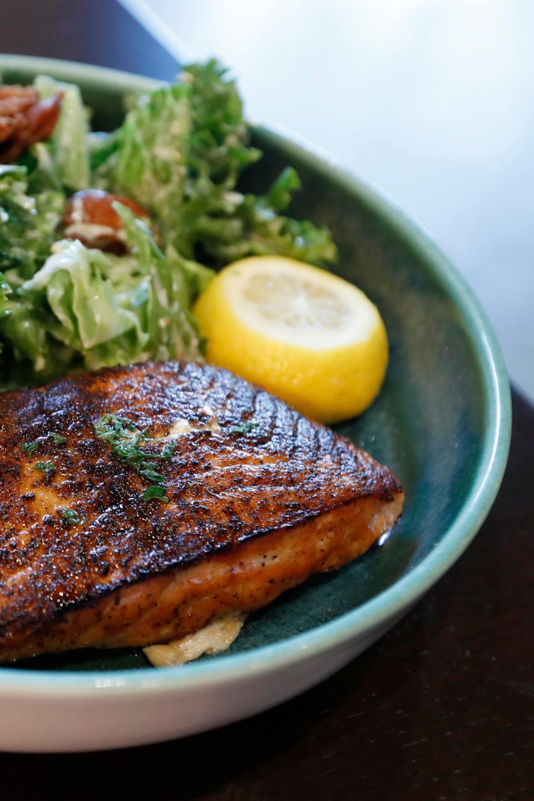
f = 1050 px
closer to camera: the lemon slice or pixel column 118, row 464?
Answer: pixel column 118, row 464
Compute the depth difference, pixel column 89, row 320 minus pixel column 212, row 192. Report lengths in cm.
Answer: -5.9 centimetres
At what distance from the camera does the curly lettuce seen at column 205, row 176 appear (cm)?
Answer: 35.5 centimetres
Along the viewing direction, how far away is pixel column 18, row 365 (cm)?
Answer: 29.6 centimetres
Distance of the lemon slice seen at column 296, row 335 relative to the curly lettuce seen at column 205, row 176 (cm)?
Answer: 7.9 centimetres
